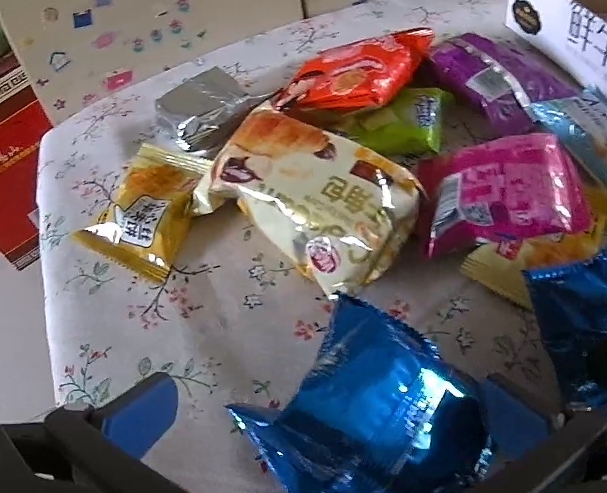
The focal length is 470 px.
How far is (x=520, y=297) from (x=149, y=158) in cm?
23.3

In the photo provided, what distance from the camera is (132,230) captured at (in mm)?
247

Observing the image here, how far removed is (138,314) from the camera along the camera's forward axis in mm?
233

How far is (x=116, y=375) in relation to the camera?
213 millimetres

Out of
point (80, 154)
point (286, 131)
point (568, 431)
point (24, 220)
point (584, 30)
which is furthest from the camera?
point (24, 220)

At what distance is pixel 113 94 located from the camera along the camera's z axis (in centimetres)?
39.8

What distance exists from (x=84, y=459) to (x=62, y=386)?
17.5cm

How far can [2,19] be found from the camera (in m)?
0.298

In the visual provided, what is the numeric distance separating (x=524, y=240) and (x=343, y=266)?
8.8 centimetres

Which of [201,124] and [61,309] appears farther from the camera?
[201,124]

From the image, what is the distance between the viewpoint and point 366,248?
198 millimetres

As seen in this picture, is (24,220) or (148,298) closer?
(148,298)

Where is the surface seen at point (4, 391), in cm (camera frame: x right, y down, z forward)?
(-42.4, 19.7, 53.7)

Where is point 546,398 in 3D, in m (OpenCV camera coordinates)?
(0.105, 0.065, 0.175)

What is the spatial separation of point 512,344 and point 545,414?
10.6cm

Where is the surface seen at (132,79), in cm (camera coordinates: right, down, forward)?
(-16.1, -15.7, 39.9)

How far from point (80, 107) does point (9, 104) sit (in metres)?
0.213

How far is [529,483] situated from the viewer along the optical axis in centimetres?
6.3

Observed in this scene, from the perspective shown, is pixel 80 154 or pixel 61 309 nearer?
pixel 61 309

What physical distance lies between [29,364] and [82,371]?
1.461 ft

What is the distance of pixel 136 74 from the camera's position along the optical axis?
0.397m

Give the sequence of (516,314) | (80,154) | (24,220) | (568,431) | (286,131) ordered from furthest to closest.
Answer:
(24,220) > (80,154) > (286,131) > (516,314) > (568,431)

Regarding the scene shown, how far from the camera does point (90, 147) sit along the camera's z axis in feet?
1.143
